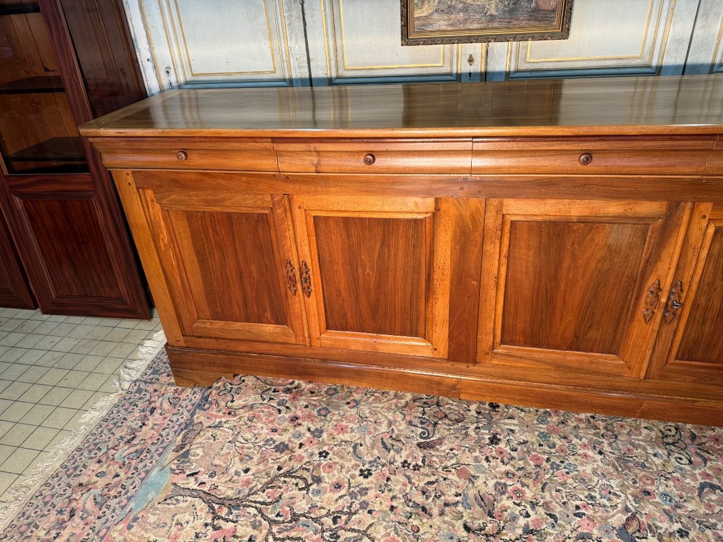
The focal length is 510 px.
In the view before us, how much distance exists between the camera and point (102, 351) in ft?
7.61

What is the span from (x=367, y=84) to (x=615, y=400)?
1.48m

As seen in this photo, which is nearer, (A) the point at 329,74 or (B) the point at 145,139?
(B) the point at 145,139

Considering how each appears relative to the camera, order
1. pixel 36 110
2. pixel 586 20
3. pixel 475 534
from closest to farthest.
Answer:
pixel 475 534, pixel 586 20, pixel 36 110

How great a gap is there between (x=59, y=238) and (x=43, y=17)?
3.13ft

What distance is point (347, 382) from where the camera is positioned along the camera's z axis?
195cm

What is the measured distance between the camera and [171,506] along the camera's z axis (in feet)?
5.28

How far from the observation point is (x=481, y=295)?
1648 mm

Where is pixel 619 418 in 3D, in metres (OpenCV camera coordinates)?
(0.93, 0.53, 1.83)

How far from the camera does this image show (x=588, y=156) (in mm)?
1354

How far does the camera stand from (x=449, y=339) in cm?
175

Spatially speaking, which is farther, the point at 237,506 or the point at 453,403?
the point at 453,403

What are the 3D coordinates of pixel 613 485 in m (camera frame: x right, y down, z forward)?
(0.79, 0.68, 1.60)

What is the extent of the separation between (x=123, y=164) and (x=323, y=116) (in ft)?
2.24

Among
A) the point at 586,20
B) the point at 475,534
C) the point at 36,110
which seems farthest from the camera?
the point at 36,110

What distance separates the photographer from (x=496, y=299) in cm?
165

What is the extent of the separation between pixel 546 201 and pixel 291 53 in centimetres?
119

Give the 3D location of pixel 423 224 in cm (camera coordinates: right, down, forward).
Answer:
(19, -14, 158)

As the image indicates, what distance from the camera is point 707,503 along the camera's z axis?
5.02 ft

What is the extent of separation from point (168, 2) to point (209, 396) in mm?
1582

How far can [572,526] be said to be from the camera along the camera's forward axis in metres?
1.49

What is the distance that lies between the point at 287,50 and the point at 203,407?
1446 mm

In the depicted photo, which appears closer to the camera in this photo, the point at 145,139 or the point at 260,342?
the point at 145,139
